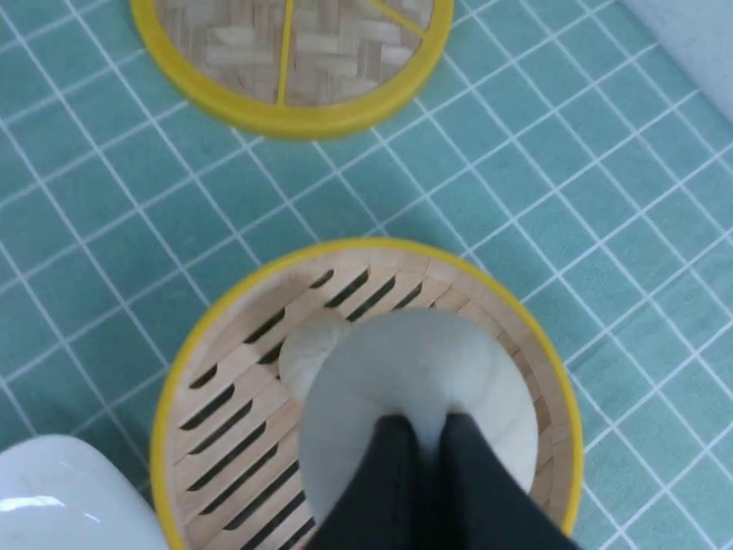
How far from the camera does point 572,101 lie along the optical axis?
0.526 metres

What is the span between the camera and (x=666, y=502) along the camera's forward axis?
0.426m

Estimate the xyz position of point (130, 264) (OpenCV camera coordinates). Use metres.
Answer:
(-0.150, -0.006, 0.452)

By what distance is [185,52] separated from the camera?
48.5cm

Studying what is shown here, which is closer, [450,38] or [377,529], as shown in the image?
[377,529]

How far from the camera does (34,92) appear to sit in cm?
48.9

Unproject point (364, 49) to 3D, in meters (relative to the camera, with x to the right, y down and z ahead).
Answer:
(-0.001, -0.159, 0.494)

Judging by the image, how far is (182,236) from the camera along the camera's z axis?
0.461 metres

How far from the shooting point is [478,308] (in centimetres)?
41.9

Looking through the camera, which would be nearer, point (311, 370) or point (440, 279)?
point (311, 370)

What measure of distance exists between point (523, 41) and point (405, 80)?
0.116 metres

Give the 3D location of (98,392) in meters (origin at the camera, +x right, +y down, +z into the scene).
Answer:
(-0.160, 0.070, 0.422)

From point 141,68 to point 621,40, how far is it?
36.8cm

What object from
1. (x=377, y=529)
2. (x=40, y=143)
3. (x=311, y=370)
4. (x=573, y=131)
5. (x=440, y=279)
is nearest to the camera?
(x=377, y=529)

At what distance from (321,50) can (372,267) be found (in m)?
0.169

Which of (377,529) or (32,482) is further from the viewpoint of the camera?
(32,482)

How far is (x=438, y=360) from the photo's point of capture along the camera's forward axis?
4.67 inches

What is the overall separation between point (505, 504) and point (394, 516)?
0.014 metres

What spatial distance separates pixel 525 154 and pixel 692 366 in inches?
7.39

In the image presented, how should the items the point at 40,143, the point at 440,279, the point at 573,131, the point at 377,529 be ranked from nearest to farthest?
the point at 377,529 < the point at 440,279 < the point at 40,143 < the point at 573,131

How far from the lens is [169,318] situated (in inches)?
17.38

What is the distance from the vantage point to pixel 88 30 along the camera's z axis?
51.0 centimetres

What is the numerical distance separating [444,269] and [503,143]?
148 mm
